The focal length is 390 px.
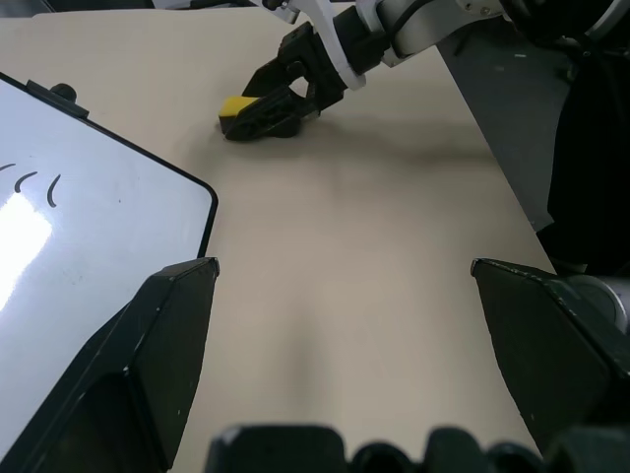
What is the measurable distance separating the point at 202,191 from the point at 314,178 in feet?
0.30

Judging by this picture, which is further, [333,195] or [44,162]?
[333,195]

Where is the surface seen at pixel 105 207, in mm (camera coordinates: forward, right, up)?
(207, -112, 17)

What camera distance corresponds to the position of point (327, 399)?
194mm

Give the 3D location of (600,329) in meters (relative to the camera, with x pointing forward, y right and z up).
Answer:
(0.064, 0.048, -0.015)

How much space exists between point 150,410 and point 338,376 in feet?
0.50

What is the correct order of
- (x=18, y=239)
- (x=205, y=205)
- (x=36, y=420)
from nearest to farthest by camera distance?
(x=36, y=420), (x=18, y=239), (x=205, y=205)

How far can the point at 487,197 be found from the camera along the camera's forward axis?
293mm

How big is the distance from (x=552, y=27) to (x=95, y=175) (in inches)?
11.85

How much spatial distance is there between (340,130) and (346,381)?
8.84 inches

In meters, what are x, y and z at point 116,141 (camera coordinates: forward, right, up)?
(0.234, -0.120, 0.059)

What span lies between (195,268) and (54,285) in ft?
0.40

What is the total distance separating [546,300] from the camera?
0.236 ft

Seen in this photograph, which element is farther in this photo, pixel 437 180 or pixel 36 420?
pixel 437 180

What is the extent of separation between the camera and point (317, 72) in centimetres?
29.5

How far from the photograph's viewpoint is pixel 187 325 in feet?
0.26

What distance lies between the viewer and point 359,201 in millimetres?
290

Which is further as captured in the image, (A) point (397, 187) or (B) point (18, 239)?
(A) point (397, 187)

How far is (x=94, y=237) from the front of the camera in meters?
0.19

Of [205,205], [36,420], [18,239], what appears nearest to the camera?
[36,420]

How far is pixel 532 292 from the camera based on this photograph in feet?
0.25

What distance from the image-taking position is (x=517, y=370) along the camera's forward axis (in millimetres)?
81

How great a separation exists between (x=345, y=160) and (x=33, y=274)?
8.97 inches
